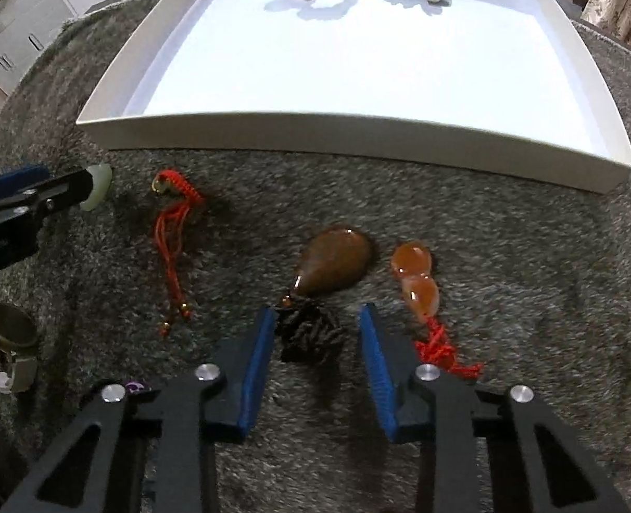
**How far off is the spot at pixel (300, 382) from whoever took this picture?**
Roughly 12.8 cm from the viewpoint.

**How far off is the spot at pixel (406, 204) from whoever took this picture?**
Roughly 14.5 cm from the viewpoint.

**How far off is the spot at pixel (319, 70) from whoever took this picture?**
Roughly 17.4 cm from the viewpoint.

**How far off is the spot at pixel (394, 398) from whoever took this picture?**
Roughly 7.2 cm from the viewpoint.

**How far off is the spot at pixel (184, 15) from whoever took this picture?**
Roughly 21.5 cm from the viewpoint.

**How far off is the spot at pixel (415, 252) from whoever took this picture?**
Roughly 13.3 cm from the viewpoint.

